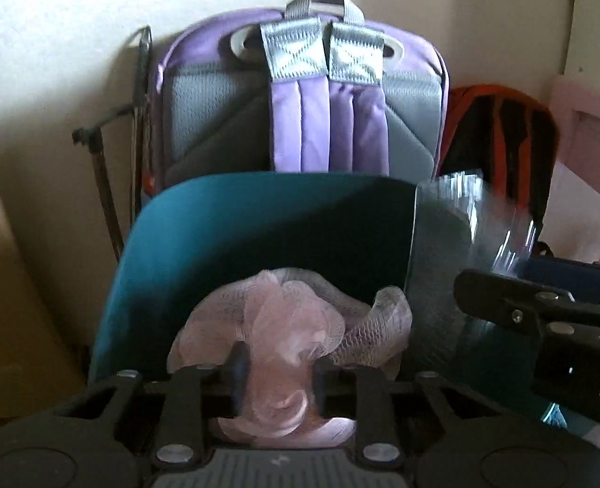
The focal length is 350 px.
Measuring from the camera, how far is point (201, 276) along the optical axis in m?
0.28

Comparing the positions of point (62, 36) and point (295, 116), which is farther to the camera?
point (62, 36)

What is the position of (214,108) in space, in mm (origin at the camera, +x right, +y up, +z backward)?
(-69, 113, -269)

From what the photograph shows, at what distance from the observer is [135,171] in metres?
0.44

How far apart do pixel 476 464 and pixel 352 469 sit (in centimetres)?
2.4

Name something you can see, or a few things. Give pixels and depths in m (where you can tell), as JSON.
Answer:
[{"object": "clear ribbed plastic package", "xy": [447, 253]}, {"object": "teal plastic bin", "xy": [264, 216], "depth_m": 0.278}, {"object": "crumpled pink mesh net", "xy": [292, 329]}]

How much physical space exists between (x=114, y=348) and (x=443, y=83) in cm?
35.7

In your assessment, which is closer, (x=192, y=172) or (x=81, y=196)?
(x=192, y=172)

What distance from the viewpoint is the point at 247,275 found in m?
0.31

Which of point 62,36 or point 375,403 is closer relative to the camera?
point 375,403

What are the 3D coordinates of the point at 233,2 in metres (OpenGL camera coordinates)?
(-0.081, 0.319, -0.374)

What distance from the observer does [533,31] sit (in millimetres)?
414

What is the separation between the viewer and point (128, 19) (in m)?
0.36

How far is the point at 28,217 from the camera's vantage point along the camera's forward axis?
0.49m

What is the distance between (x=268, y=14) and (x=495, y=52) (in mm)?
420

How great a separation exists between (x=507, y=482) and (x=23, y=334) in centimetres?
74.5

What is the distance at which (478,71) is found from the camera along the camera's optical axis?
46.1cm

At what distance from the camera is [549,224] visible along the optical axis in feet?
2.25
